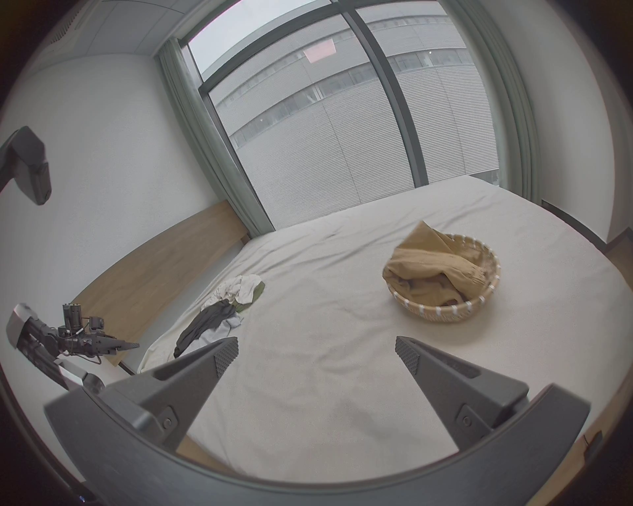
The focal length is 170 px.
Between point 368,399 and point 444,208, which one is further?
point 444,208

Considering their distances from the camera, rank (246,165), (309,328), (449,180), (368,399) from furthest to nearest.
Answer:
1. (246,165)
2. (449,180)
3. (309,328)
4. (368,399)

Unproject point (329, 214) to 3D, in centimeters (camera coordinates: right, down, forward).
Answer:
(10.6, -30.4, 133.2)

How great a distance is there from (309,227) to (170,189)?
1.160 meters

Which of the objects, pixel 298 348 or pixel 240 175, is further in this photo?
pixel 240 175

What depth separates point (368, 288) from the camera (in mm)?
491

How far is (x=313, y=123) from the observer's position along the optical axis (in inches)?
45.45

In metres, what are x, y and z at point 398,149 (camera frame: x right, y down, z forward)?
(0.644, -0.806, 1.116)

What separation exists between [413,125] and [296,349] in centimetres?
143.0

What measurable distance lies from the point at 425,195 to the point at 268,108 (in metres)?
1.403

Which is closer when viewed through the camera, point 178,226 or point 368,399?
point 368,399

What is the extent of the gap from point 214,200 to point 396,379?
180.1 cm

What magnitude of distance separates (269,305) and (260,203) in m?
1.226

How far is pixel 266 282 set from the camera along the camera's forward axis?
0.792m

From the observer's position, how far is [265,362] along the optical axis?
40.7cm

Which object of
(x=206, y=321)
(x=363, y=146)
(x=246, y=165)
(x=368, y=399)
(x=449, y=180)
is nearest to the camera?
(x=368, y=399)

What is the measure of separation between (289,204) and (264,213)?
0.251 m

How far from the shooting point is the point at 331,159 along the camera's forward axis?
1270 millimetres

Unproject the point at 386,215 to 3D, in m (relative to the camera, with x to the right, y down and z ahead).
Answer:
(0.385, -0.205, 0.876)

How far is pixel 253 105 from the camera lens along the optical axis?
3.748 ft

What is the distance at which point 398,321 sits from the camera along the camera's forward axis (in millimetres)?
354

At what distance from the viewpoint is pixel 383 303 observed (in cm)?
41.9

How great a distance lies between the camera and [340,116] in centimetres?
108.9
